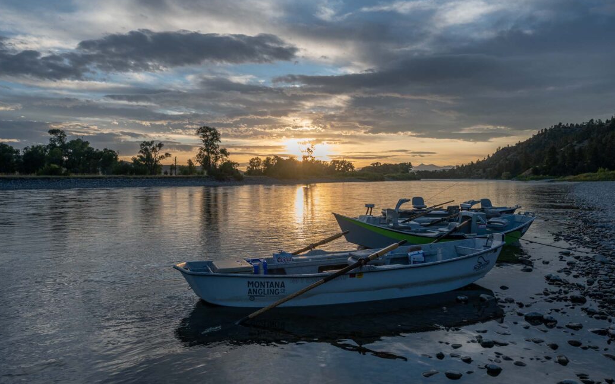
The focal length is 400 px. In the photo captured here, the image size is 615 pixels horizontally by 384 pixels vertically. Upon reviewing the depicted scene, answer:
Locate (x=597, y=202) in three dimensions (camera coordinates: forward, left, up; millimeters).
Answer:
(51805, -37557, -1414)

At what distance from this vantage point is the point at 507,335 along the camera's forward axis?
11.0 metres

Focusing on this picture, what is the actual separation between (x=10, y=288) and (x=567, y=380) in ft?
61.6

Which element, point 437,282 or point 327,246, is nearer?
point 437,282

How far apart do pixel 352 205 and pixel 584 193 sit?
4617 centimetres

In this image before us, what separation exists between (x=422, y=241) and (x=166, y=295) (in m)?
13.0

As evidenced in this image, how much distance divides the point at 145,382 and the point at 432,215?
988 inches

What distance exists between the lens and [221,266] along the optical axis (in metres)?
13.5

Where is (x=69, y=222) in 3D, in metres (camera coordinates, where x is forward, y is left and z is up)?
(35.49, 21.39, -2.74)

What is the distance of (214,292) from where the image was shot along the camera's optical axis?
12.9m

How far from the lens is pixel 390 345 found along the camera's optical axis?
10.7 meters

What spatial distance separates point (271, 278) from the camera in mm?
12664

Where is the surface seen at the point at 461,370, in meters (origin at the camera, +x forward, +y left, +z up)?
(9.13, -3.55, -4.10)

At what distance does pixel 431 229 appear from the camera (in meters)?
24.7

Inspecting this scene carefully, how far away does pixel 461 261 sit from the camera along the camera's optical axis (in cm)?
1470

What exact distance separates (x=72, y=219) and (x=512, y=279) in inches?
1470

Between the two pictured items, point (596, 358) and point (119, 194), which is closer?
point (596, 358)

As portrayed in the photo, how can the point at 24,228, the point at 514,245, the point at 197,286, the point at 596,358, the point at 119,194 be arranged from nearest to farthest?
the point at 596,358 → the point at 197,286 → the point at 514,245 → the point at 24,228 → the point at 119,194

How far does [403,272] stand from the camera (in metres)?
13.8

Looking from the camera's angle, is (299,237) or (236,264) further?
(299,237)

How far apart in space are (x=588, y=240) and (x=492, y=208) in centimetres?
683

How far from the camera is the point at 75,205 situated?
53.2 meters

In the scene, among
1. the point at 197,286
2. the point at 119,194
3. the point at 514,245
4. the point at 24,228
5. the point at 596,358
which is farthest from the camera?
the point at 119,194
